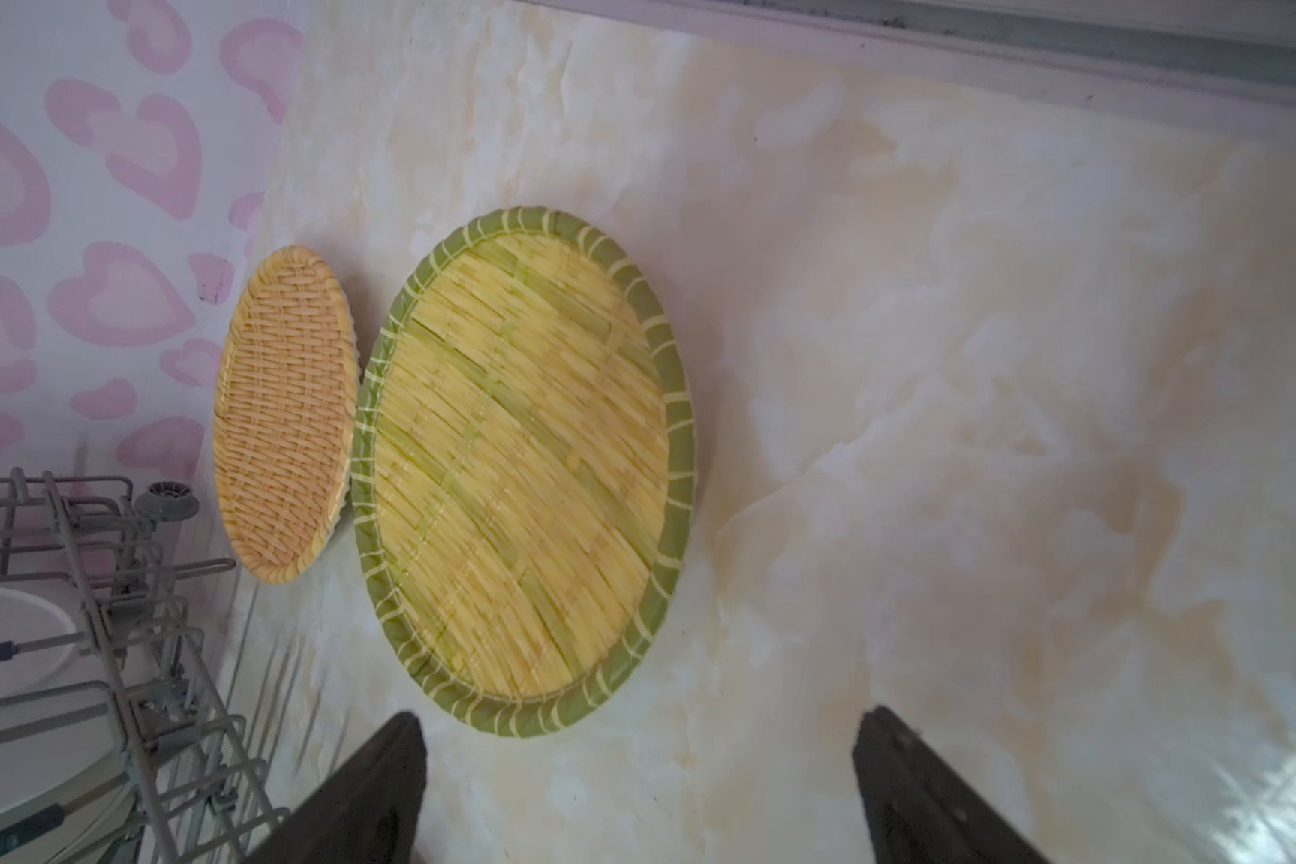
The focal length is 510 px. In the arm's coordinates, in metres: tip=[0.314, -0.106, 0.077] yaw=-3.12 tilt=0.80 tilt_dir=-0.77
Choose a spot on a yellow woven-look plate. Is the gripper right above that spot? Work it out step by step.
Yellow woven-look plate: at (521, 477)
Spot straight below the gripper: (762, 649)
Offset right in the picture ≈ -0.093 m
Offset up in the picture ≈ 0.049 m
Picture right, in the arm's axes = (cos(yaw), sin(yaw)) = (cos(-3.12), sin(-3.12)) = (-1.000, -0.022)
Picture up, in the arm's axes = (-sin(yaw), cos(yaw)) = (0.022, -1.000)
Move = offset right × picture right + offset up × picture up = -0.093 × (-1.000, -0.022) + 0.049 × (0.022, -1.000) = (0.094, -0.047) m
Target = tip + move = (0.314, -0.106) + (0.094, -0.047) = (0.408, -0.153) m
Distance to move = √(0.094² + (-0.047)²) = 0.105 m
Lined up (within 0.02 m)? 0.105 ≥ 0.02, so no
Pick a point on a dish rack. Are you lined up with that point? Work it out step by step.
Dish rack: at (170, 733)
Spot straight below the gripper: (762, 649)
Offset right in the picture ≈ -0.263 m
Offset up in the picture ≈ -0.062 m
Picture right, in the arm's axes = (cos(yaw), sin(yaw)) = (cos(-3.12), sin(-3.12)) = (-1.000, -0.022)
Picture up, in the arm's axes = (-sin(yaw), cos(yaw)) = (0.022, -1.000)
Move = offset right × picture right + offset up × picture up = -0.263 × (-1.000, -0.022) + (-0.062) × (0.022, -1.000) = (0.262, 0.068) m
Target = tip + move = (0.314, -0.106) + (0.262, 0.068) = (0.576, -0.038) m
Distance to move = √(0.262² + 0.068²) = 0.271 m
Lined up (within 0.02 m)? 0.271 ≥ 0.02, so no
